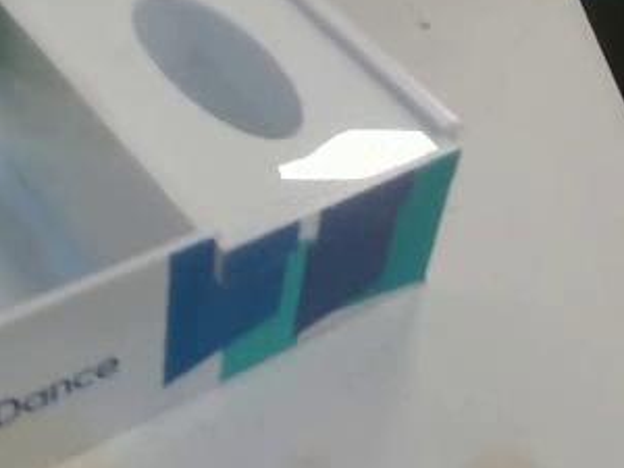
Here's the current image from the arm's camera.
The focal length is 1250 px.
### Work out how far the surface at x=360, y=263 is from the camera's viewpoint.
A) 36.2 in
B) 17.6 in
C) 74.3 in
B

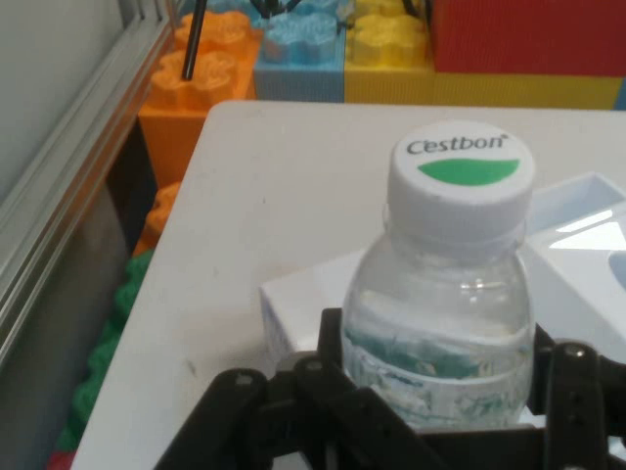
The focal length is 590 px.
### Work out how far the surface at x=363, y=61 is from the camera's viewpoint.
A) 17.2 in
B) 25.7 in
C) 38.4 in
C

